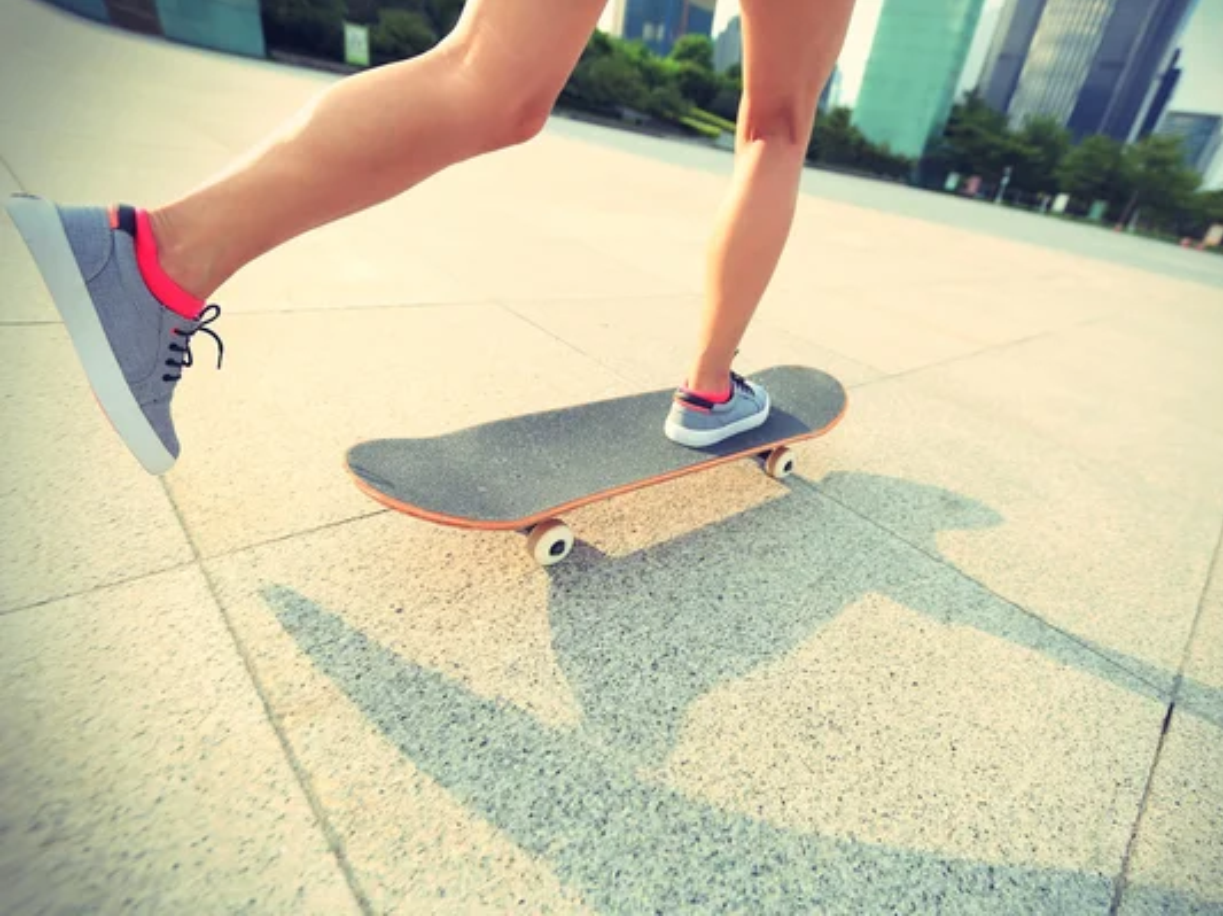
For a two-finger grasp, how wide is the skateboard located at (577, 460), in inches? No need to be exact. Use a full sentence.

The skateboard located at (577, 460) is approximately 8 inches in width.

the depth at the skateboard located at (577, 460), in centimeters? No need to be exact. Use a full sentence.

Seen from the camera, the skateboard located at (577, 460) lies at a depth of 110 centimeters.

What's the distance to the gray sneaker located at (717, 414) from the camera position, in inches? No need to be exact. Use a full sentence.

The camera is separated from the gray sneaker located at (717, 414) by 49 inches.

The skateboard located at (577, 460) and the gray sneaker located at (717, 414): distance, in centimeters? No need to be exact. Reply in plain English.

Straight-line distance, the skateboard located at (577, 460) to the gray sneaker located at (717, 414): 26 centimeters.

